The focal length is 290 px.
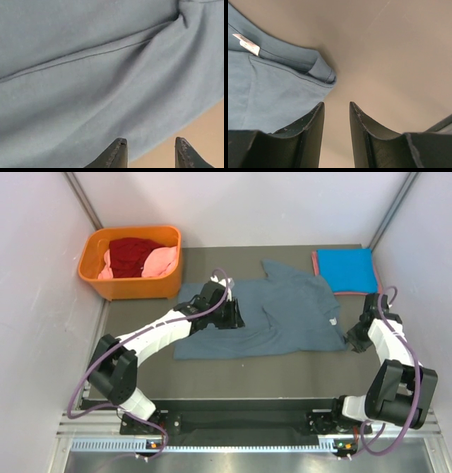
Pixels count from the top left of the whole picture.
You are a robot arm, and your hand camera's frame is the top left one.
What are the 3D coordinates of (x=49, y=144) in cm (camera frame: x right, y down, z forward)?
(-5.1, 5.0, 24.4)

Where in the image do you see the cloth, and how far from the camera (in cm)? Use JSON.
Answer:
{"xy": [55, 40], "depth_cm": 23.6}

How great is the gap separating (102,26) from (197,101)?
12.9 cm

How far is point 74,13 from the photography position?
0.239m

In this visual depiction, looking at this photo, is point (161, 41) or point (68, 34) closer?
point (68, 34)

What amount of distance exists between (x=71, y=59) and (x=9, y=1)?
6.0 cm

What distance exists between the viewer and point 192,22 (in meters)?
0.283

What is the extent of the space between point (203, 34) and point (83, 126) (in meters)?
0.151

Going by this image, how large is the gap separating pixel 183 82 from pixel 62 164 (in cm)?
14.0

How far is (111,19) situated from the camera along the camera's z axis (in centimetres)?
25.1

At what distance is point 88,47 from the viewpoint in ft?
0.813

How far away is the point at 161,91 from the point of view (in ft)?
0.920

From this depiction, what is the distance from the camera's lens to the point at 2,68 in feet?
0.736

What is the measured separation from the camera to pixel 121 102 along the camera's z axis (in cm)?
26.4

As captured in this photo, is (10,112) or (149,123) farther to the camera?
(149,123)

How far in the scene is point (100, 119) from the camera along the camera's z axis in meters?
0.259

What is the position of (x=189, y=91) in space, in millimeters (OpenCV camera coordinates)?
(80, 7, 294)

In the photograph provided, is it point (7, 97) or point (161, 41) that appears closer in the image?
point (7, 97)
